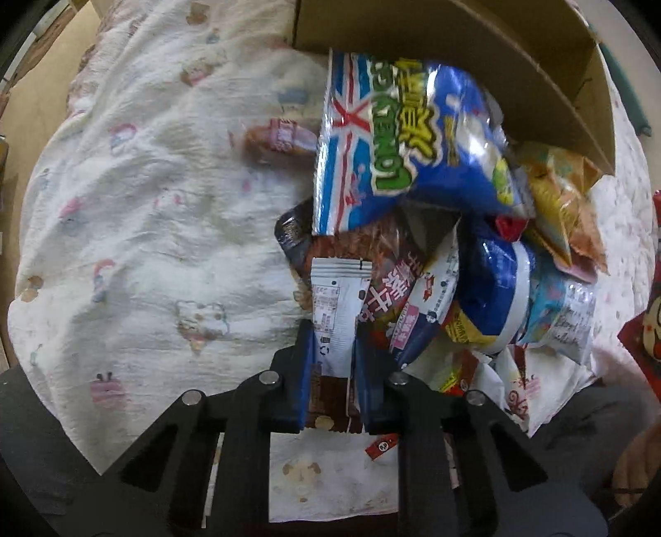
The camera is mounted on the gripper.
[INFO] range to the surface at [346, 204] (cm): 10
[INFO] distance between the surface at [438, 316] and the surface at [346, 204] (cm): 7
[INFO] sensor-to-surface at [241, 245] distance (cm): 12
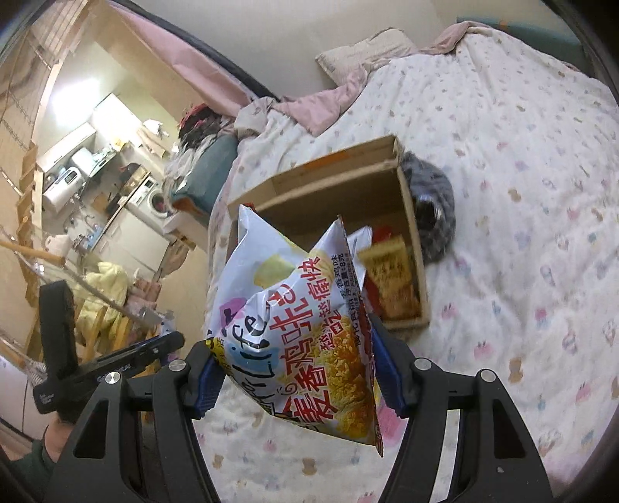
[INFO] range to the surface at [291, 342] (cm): 8
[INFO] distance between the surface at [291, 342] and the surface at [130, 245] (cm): 282
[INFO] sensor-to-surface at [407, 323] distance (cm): 20
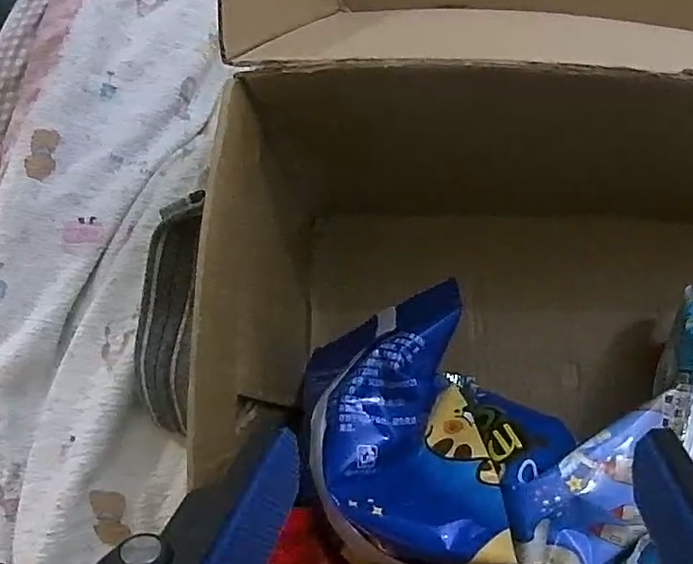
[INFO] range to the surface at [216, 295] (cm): 14
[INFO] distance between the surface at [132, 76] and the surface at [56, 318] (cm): 15
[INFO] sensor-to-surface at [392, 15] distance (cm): 25
